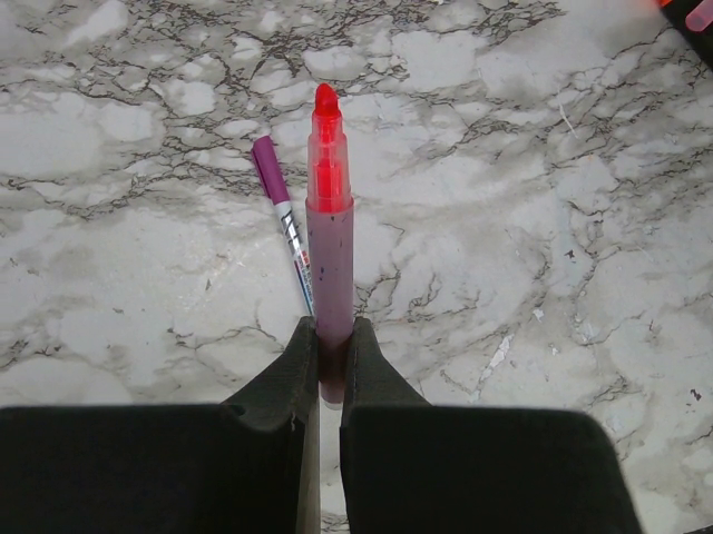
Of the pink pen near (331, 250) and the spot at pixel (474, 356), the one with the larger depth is the spot at pixel (474, 356).
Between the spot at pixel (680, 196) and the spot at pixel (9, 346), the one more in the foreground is the spot at pixel (9, 346).
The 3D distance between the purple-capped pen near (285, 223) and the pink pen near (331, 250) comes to 17.2 centimetres.
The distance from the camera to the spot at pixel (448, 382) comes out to 28.8 centimetres.
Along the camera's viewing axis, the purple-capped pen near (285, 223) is 27.0 centimetres out.
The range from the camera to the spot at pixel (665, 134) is 30.9 centimetres.
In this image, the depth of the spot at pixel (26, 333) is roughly 25.9 centimetres.
